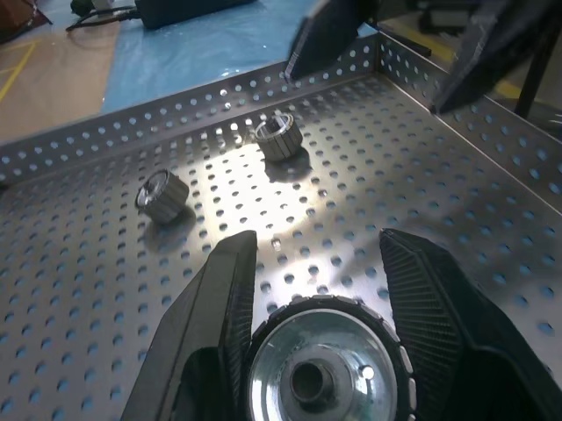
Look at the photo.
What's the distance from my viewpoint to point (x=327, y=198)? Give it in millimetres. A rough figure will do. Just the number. 246
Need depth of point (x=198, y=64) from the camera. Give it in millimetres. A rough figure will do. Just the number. 445
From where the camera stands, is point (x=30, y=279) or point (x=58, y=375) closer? point (x=58, y=375)
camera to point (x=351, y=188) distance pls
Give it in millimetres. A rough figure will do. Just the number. 249
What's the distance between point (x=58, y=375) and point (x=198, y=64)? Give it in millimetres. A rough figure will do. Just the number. 383
